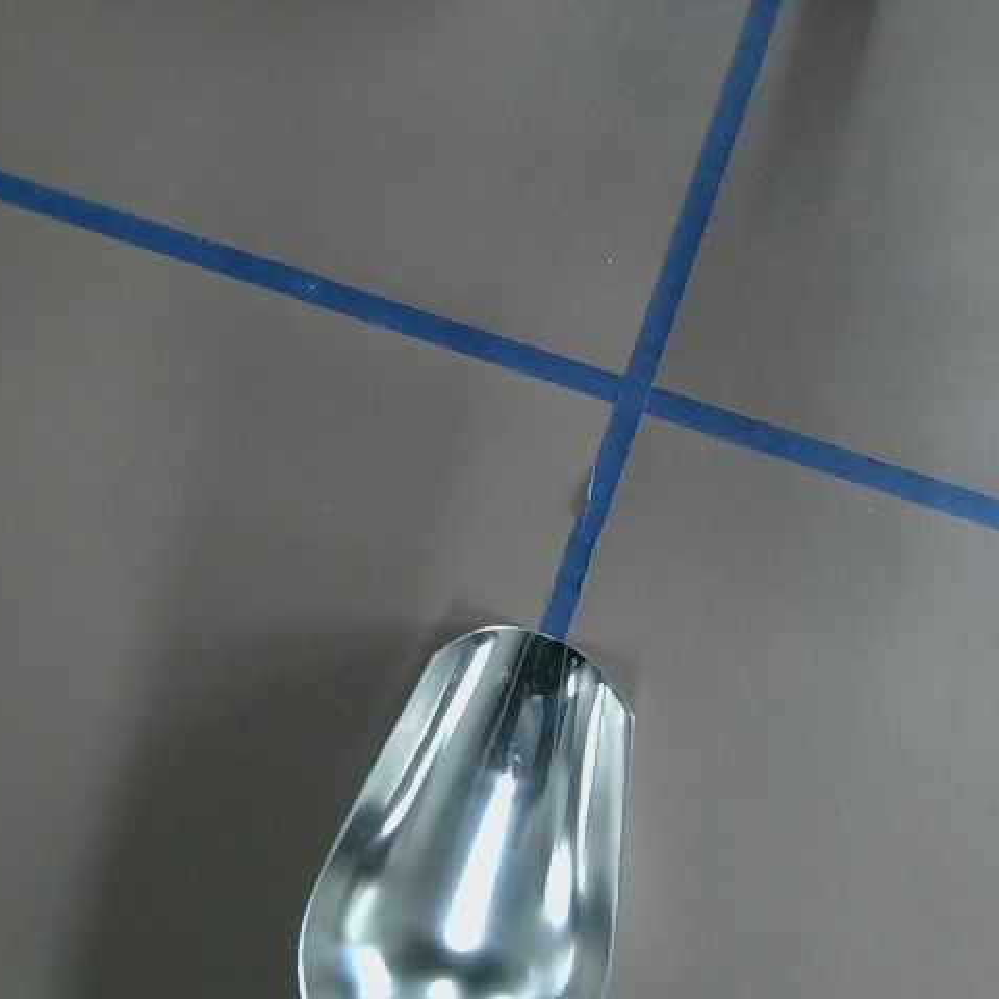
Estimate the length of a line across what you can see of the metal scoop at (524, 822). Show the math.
Actual size ≈ 8.9 cm
Edge pixels: (353, 808), (620, 830)
Apparent size = √((620 − 353)² + (830 − 808)²) = 268 px
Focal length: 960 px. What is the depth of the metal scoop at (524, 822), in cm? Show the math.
Depth = focal length × actual size / apparent size = 960 × 8.9 / 268 = 31.9 cm
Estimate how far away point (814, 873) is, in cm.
33.5
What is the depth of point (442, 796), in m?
0.31
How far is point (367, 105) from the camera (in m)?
0.34
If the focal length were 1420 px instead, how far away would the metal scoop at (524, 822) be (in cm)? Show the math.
Depth = focal length × actual size / apparent size = 1420 × 8.9 / 268 = 47.2 cm
